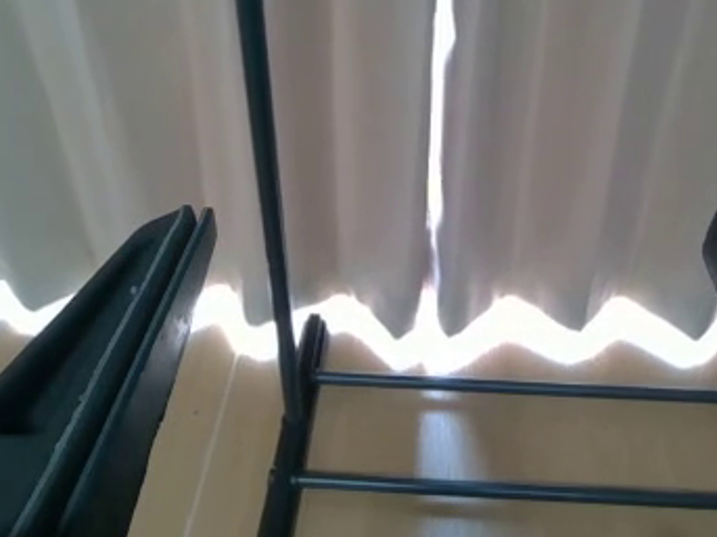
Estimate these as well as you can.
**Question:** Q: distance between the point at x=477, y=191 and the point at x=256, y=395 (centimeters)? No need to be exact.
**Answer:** approximately 42 centimeters

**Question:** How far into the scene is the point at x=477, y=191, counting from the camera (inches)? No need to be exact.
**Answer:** approximately 33 inches

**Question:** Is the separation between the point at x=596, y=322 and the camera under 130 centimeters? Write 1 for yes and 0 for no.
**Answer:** 1

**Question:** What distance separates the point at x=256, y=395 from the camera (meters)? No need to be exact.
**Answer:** approximately 0.97 meters

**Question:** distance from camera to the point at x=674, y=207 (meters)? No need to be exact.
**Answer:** approximately 0.85 meters

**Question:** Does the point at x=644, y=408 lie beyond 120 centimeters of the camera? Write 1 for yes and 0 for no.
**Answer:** 0

